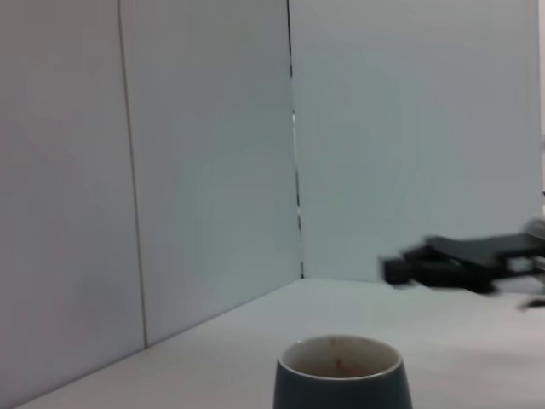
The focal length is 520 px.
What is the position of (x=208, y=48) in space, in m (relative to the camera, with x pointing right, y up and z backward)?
(-0.083, 0.226, -0.741)

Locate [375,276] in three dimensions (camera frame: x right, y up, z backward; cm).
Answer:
(19.0, -12.1, -90.3)

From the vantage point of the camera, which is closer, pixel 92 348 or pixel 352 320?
pixel 92 348

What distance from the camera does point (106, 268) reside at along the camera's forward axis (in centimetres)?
58.5

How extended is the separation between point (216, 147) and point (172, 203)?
12.4 cm

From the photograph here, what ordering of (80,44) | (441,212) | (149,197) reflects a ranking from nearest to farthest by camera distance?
(80,44)
(149,197)
(441,212)

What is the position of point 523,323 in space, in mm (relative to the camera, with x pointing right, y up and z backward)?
(318, -145, -649)

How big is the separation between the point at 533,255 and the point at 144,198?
42.4cm

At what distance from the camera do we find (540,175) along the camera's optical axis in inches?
30.43

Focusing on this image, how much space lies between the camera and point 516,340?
0.592 m

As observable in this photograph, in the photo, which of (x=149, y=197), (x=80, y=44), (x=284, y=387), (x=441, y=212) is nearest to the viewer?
(x=284, y=387)

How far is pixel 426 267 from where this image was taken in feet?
1.636

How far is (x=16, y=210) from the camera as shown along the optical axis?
19.69 inches

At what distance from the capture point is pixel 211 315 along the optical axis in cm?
74.1

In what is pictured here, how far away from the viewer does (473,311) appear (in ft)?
2.338

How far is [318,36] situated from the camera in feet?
2.976

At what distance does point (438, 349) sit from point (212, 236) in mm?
334

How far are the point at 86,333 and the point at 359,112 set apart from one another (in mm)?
563

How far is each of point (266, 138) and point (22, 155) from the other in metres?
0.434

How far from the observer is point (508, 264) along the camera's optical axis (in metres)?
0.471

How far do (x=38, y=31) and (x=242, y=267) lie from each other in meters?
0.433

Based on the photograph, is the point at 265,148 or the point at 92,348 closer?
the point at 92,348

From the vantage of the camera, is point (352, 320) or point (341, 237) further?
point (341, 237)
